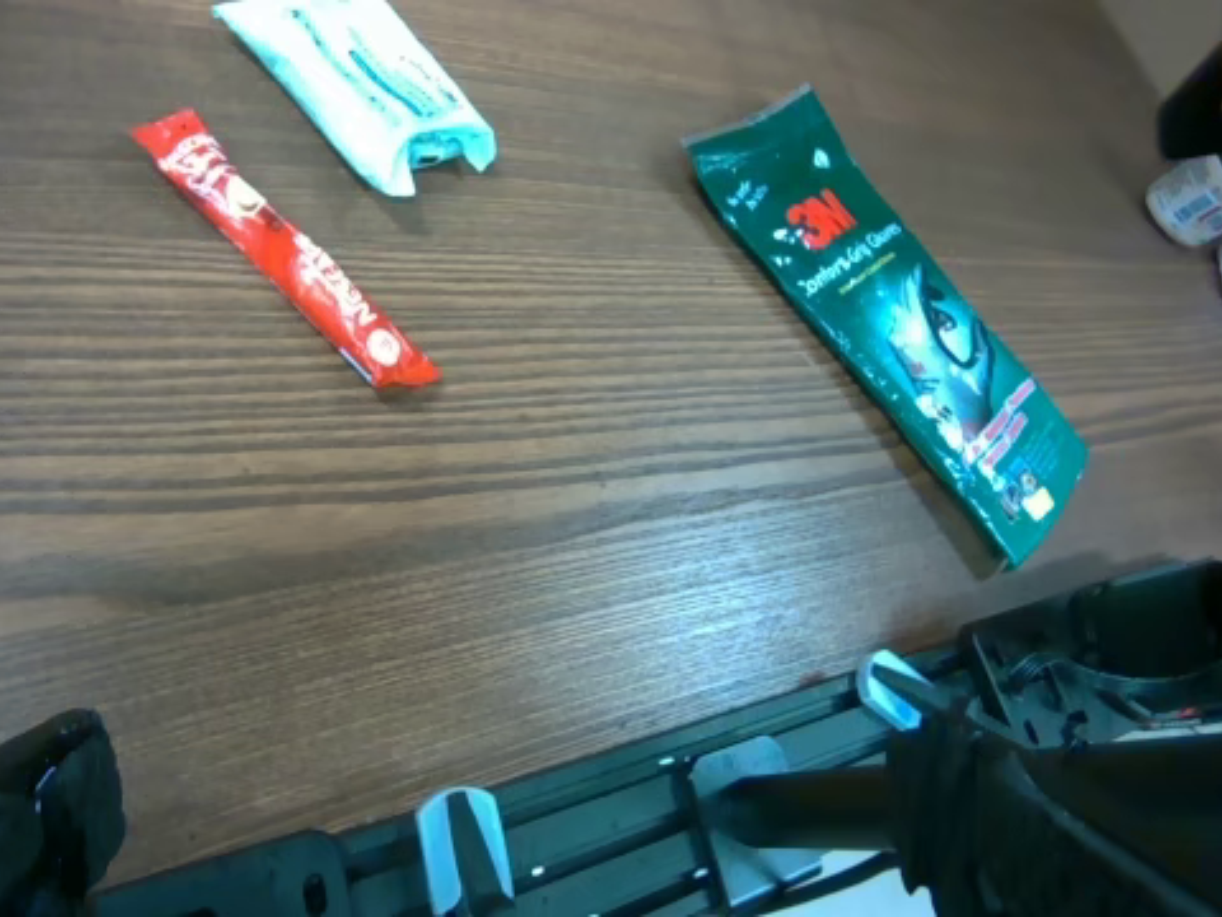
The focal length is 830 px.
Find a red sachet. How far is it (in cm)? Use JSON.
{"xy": [357, 329], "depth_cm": 32.8}
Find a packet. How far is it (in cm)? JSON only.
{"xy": [805, 212], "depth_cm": 47.6}
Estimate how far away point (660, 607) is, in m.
0.352
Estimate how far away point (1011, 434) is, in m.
0.468
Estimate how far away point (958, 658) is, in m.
0.388
